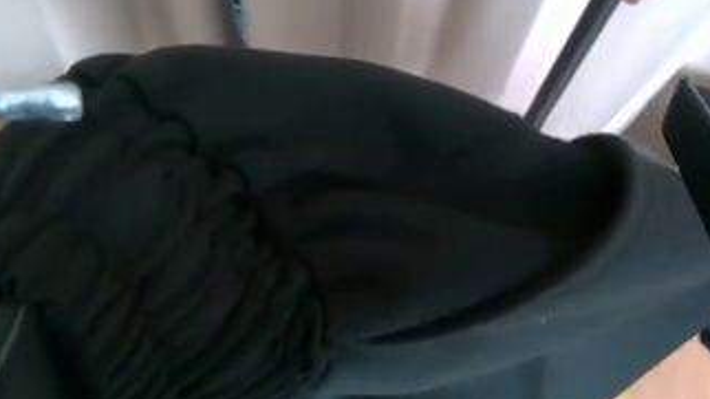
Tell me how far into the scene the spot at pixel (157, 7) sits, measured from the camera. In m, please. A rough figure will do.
0.96m from the camera.
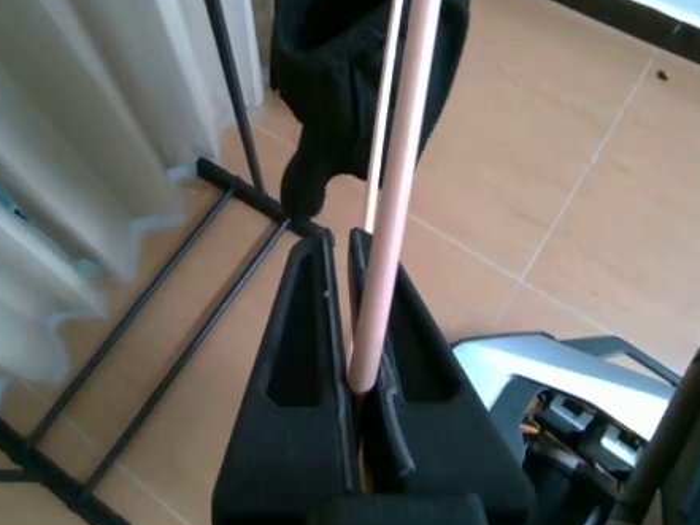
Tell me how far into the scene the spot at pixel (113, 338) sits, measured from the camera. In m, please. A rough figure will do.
1.14m from the camera.
